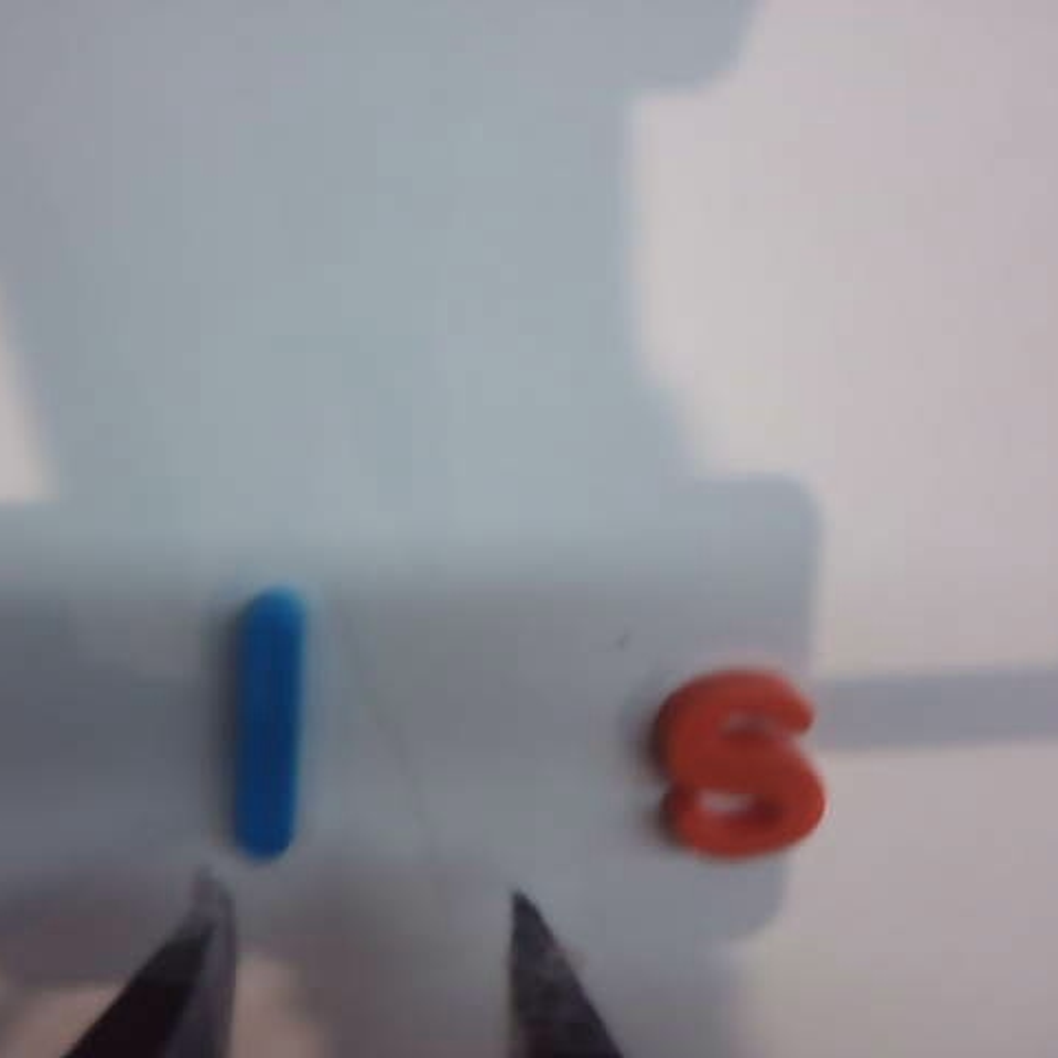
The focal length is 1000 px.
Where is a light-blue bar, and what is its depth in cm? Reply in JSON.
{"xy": [265, 715], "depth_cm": 11.9}
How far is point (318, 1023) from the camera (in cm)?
13.7
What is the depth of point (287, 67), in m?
0.105
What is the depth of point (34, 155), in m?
0.104
